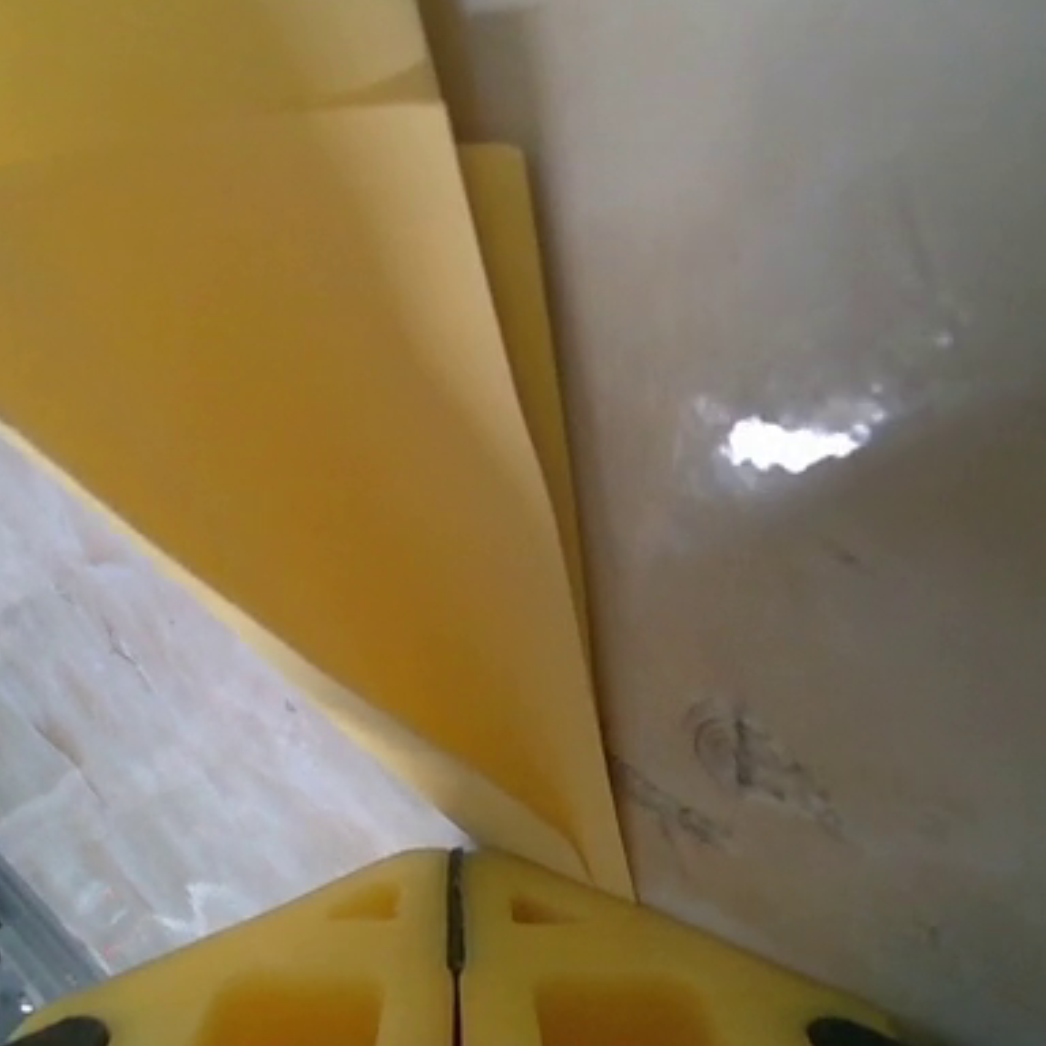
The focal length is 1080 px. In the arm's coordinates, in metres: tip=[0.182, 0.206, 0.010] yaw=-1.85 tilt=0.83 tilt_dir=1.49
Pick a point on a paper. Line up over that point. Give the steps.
Paper: at (85, 107)
Spot straight below the gripper: (484, 890)
Gap right in the image ≈ -0.020 m
Gap up in the image ≈ 0.065 m
Image right, in the arm's axes = (cos(yaw), sin(yaw)) = (cos(-1.85), sin(-1.85)) = (-0.276, -0.961)
Image up, in the arm's axes = (-sin(yaw), cos(yaw)) = (0.961, -0.276)
Move = gap right × image right + gap up × image up = -0.020 × (-0.276, -0.961) + 0.065 × (0.961, -0.276) = (0.068, 0.001) m
Target = tip + move = (0.182, 0.206) + (0.068, 0.001) = (0.250, 0.207) m
Distance to move = √(0.068² + 0.001²) = 0.068 m
Lined up before the move (within 0.02 m)? 0.068 ≥ 0.02, so no
